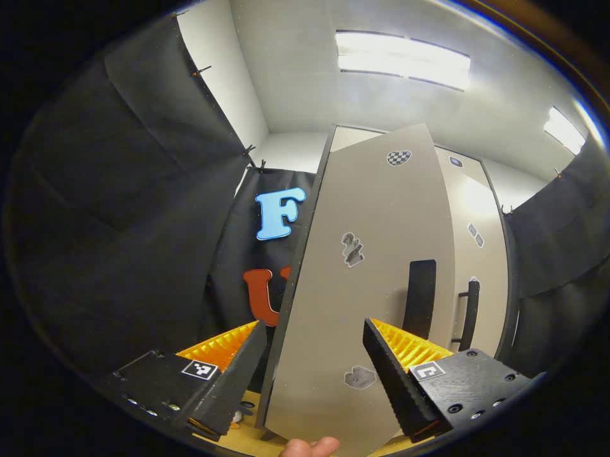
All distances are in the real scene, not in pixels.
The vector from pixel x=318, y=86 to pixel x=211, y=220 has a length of 1554 millimeters.
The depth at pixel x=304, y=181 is 1245 millimeters.
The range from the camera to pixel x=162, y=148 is 543 millimeters.
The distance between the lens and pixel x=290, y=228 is 1082 millimeters.
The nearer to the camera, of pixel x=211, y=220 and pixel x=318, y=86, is pixel x=211, y=220.
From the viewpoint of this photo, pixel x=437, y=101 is 1180 millimeters away.
